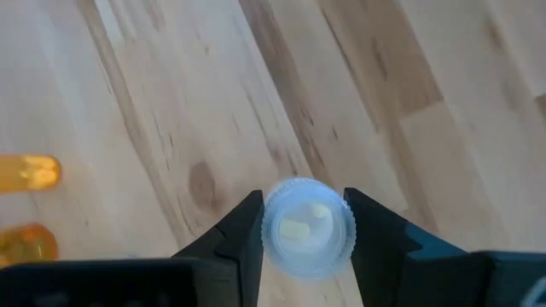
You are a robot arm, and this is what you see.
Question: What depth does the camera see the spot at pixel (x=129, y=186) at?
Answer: 174 mm

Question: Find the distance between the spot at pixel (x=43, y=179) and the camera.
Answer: 169 mm

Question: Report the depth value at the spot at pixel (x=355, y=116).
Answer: 162 mm

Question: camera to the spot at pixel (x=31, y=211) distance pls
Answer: 179 mm

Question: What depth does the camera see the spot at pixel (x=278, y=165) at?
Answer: 166 mm

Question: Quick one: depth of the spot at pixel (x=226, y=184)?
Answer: 168 mm

